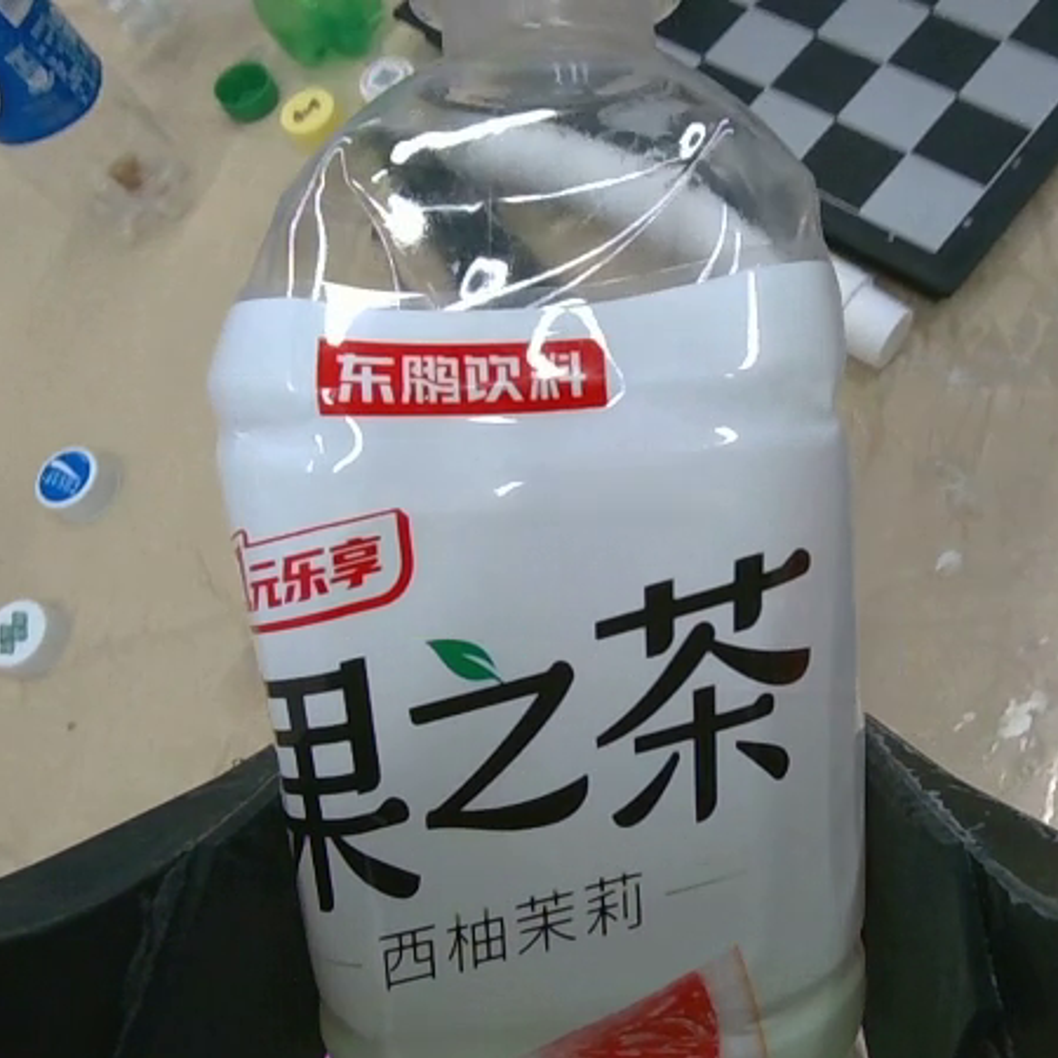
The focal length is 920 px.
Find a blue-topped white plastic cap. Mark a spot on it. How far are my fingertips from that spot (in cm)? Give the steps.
Where the fingertips would meet: at (599, 723), depth ≈ 14.8 cm
Blue-topped white plastic cap: at (78, 480), depth ≈ 38.9 cm
Ahead = object depth - fingertip depth = 38.9 - 14.8 = 24.1 cm
Right of the fingertips ≈ -23.7 cm
Down from the fingertips ≈ -6.3 cm
Distance = sqrt(ahead^2 + right^2 + down^2) = sqrt(24.1^2 + (-23.7)^2 + (-6.3)^2) = 34.4 cm
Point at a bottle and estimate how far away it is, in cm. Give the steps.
Pixel: (527, 365)
Edges: (243, 583), (849, 554)
Size in the image = sqrt((849 - 243)^2 + (583 - 554)^2) = 607 px
Physical size ≈ 6.0 cm
Distance = focal length * physical size / size in the image = 920 * 6.0 / 607 = 9.1 cm
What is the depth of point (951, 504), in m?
0.335
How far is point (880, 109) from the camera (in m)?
0.379
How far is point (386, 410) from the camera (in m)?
0.083
